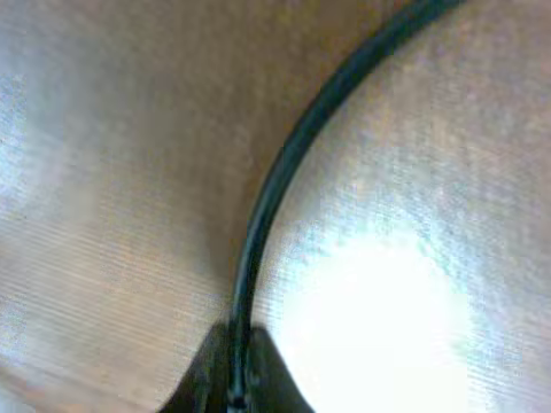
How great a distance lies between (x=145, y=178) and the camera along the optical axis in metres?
0.091

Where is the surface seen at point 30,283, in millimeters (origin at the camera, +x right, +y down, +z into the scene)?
(-75, 24, 107)

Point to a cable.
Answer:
(276, 195)

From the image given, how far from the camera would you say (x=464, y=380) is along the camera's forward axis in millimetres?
109

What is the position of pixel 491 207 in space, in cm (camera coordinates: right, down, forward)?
(4.9, 0.0, 8.9)

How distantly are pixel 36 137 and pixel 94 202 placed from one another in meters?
0.021

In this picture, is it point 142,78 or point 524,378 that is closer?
point 142,78

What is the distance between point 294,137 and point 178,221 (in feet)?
0.121

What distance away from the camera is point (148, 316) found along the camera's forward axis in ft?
0.355

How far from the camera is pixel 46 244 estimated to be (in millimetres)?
101

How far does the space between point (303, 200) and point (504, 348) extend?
0.224 ft

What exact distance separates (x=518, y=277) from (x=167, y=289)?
0.297 feet

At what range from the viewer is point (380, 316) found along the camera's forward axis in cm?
10.3

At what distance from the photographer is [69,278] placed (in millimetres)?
105

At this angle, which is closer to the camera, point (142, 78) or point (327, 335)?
point (142, 78)

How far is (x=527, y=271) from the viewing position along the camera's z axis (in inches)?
3.72

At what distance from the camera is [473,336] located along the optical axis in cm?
10.3
